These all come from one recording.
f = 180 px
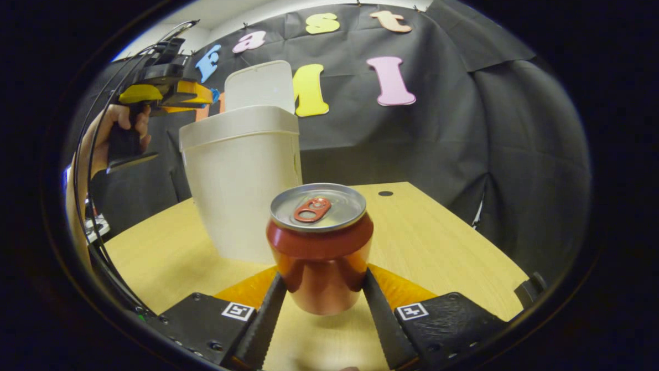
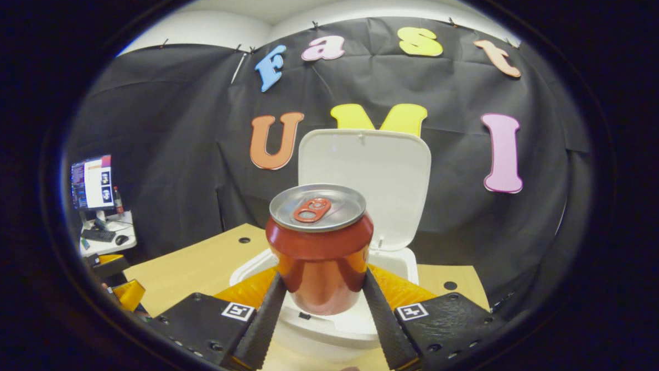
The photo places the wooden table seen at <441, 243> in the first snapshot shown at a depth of 0.289 m.
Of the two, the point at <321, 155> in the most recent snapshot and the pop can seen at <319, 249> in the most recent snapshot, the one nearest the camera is the pop can seen at <319, 249> in the most recent snapshot.
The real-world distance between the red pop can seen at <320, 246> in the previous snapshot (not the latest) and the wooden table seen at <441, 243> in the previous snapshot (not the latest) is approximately 0.329 m.
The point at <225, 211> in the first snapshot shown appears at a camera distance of 0.261 m.
